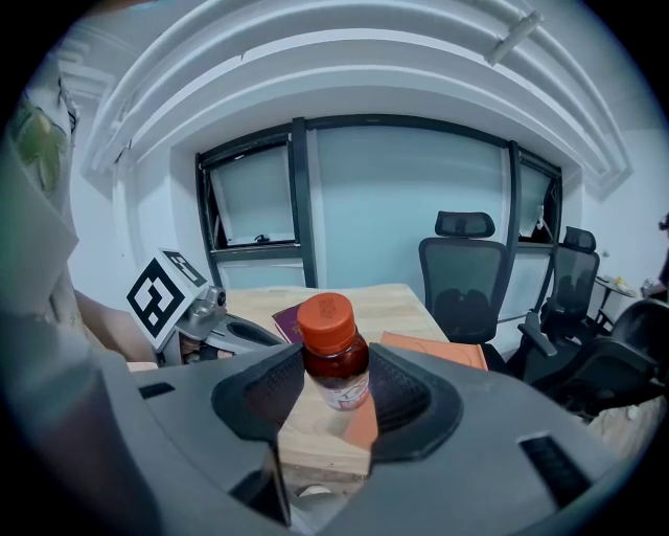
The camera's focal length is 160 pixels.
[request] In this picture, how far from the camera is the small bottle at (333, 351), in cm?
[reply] Roughly 9.4 centimetres
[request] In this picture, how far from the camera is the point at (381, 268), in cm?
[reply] Roughly 116.6 centimetres
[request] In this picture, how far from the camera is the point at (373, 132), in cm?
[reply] Roughly 87.4 centimetres
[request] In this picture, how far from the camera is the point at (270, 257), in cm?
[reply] Roughly 114.3 centimetres
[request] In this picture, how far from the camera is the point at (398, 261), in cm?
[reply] Roughly 113.6 centimetres
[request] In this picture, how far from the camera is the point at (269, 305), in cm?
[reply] Roughly 69.8 centimetres
